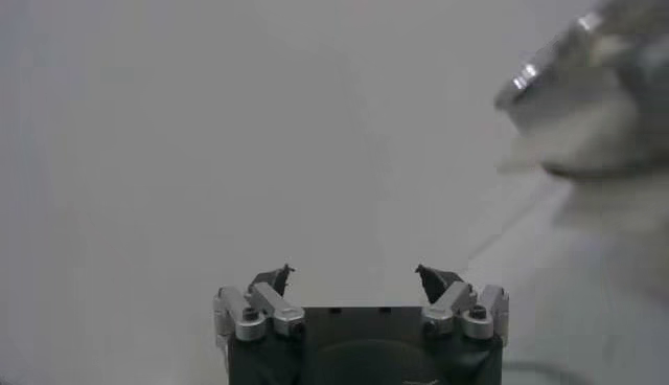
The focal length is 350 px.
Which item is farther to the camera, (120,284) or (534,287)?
(120,284)

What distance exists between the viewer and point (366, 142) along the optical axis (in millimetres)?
579

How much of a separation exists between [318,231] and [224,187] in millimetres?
169

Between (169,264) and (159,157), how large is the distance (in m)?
0.171

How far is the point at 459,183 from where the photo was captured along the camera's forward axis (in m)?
0.600

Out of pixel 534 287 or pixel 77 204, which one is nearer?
pixel 534 287

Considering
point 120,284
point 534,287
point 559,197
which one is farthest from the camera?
point 120,284

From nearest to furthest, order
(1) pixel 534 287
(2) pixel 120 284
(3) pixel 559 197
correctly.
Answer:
(1) pixel 534 287, (3) pixel 559 197, (2) pixel 120 284

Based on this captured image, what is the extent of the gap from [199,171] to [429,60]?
16.60 inches

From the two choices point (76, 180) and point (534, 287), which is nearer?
point (534, 287)

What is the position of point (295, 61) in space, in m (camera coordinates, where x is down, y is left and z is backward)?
(-0.215, 0.066, -0.557)

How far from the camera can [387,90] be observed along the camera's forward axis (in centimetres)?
57.7

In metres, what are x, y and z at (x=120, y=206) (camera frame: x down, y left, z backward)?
(0.020, 0.338, -0.536)

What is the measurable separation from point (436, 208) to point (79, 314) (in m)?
0.607

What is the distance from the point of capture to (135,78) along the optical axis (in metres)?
0.531

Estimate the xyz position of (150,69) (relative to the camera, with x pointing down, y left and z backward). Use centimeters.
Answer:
(-19.4, 29.1, -53.3)

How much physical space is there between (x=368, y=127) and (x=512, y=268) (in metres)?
0.304

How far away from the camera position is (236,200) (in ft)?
1.825

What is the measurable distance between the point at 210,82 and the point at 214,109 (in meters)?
0.043

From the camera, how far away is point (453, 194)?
60.1cm

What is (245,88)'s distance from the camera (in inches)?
21.65

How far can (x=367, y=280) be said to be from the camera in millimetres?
590

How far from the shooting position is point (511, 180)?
22.62 inches
